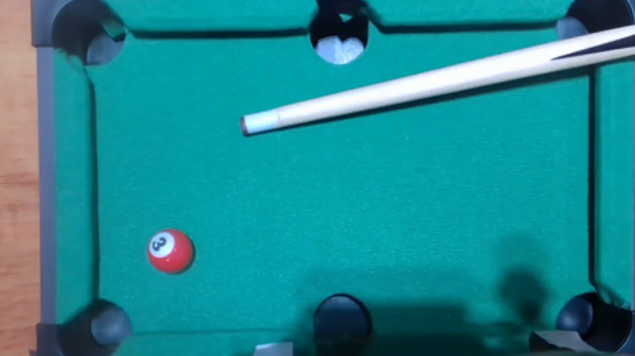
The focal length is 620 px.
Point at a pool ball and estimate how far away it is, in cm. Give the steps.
Position in the image: (171, 248)
Edge pixels: (148, 251), (193, 251)
Span in the image = 193 - 148 = 45 px
True span ~ 2.6 cm
Depth = focal length * true span / span in the image = 620 * 2.6 / 45 = 35.8 cm
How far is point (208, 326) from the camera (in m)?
0.373
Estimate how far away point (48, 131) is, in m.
0.353
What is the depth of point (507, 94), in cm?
36.8
